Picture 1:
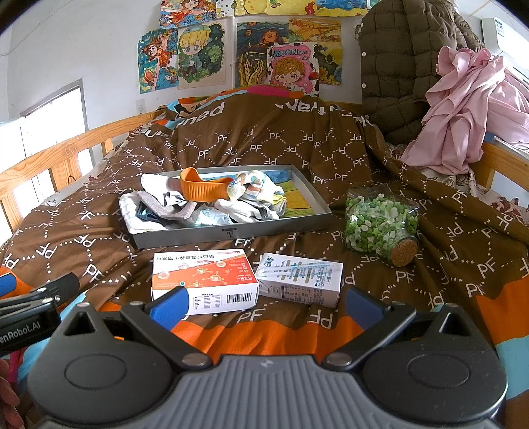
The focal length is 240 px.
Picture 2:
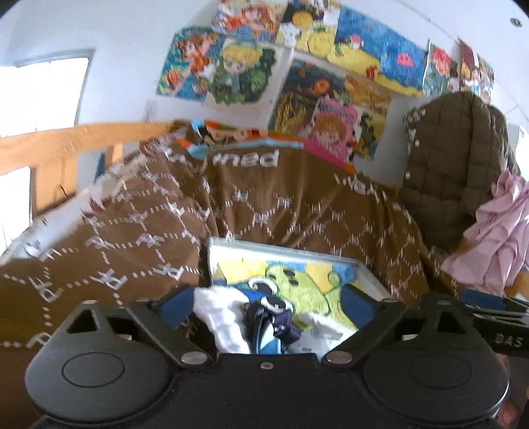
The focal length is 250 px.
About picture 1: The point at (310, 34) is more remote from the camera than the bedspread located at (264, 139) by 223 mm.
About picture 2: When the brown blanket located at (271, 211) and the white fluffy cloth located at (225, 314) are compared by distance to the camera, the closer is the white fluffy cloth.
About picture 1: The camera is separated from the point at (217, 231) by 396 mm.
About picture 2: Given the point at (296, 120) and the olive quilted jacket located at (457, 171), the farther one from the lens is the point at (296, 120).
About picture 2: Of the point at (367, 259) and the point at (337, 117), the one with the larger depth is the point at (337, 117).
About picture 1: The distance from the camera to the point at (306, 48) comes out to 947 mm.
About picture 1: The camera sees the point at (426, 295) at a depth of 266 mm.
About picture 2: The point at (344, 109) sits 1006 mm from the camera.
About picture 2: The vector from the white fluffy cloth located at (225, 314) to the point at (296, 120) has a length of 990 mm.
